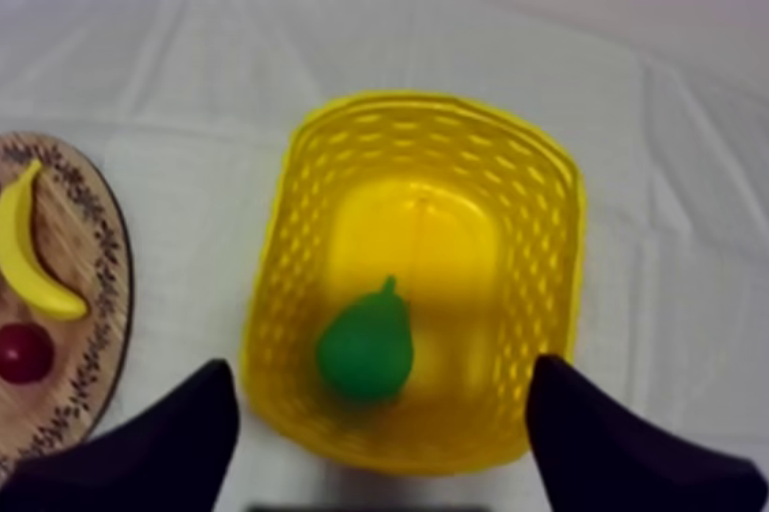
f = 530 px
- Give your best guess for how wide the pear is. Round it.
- 7 cm
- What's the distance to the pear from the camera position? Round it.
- 32 cm
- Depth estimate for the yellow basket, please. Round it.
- 30 cm
